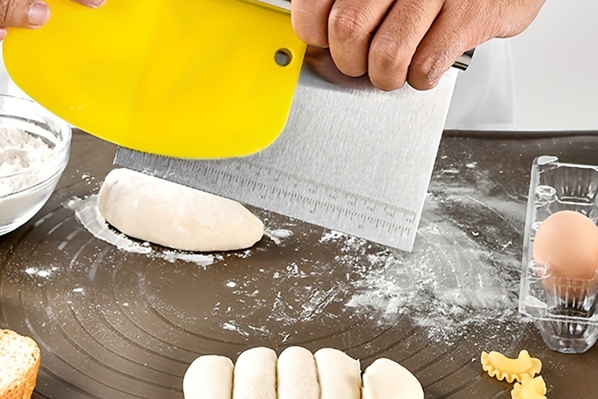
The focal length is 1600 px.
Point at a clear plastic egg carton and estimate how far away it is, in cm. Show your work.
Location: (577, 297)
Edge pixels: (575, 351), (577, 165)
Size in the image = √((577 − 575)² + (351 − 165)²) = 186 px
Real size ≈ 10.0 cm
Distance from the camera = focal length × real size / size in the image = 1600 × 10.0 / 186 = 86.0 cm
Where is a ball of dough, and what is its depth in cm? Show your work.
Location: (176, 214)
Edge pixels: (99, 194), (261, 237)
Size in the image = √((261 − 99)² + (237 − 194)²) = 168 px
Real size ≈ 9.5 cm
Distance from the camera = focal length × real size / size in the image = 1600 × 9.5 / 168 = 90.5 cm
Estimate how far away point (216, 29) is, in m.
0.812
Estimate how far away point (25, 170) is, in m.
0.895
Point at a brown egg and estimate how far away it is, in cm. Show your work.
Location: (569, 254)
Edge pixels: (562, 210), (577, 299)
Size in the image = √((577 − 562)² + (299 − 210)²) = 90 px
Real size ≈ 4.7 cm
Distance from the camera = focal length × real size / size in the image = 1600 × 4.7 / 90 = 83.6 cm
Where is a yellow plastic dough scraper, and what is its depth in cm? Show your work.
Location: (165, 46)
Edge pixels: (13, 29), (300, 65)
Size in the image = √((300 − 13)² + (65 − 29)²) = 289 px
Real size ≈ 14.7 cm
Distance from the camera = focal length × real size / size in the image = 1600 × 14.7 / 289 = 81.4 cm
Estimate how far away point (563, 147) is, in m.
1.011
